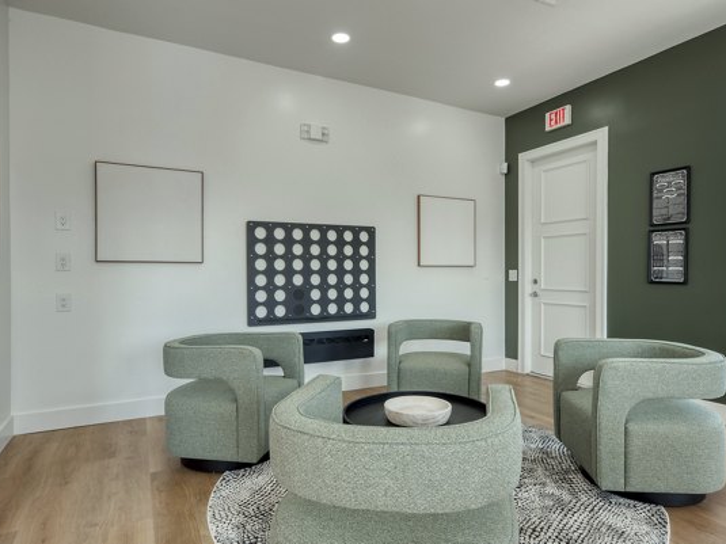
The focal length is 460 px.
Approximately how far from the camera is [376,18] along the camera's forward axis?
3.14 meters

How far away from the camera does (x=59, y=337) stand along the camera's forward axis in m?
3.18

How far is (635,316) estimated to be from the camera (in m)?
3.80

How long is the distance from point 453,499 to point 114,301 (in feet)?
10.1

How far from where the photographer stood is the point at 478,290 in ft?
16.1

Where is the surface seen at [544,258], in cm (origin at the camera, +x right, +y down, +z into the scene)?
(188, -14, 472)

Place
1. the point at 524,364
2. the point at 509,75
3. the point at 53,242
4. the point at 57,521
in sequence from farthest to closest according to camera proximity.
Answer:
the point at 524,364
the point at 509,75
the point at 53,242
the point at 57,521

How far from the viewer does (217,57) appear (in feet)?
12.0

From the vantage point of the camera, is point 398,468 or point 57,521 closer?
point 398,468

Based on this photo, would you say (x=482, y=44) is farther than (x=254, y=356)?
Yes

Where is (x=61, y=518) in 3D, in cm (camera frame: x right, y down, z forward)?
(-133, 109, 202)

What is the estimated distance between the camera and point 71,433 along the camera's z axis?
309 centimetres

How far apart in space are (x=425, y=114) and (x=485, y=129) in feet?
2.60

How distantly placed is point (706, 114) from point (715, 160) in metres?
0.36

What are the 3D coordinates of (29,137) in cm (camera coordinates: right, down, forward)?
(-227, -91, 311)

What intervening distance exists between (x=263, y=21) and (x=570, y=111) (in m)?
2.92

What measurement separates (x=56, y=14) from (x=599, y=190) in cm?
444

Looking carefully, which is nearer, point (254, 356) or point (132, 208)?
point (254, 356)

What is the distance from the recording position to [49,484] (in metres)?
2.34

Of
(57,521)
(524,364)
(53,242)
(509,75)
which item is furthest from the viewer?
(524,364)

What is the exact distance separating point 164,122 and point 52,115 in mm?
719

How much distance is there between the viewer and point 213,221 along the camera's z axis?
3.65 metres

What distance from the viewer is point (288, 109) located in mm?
3952
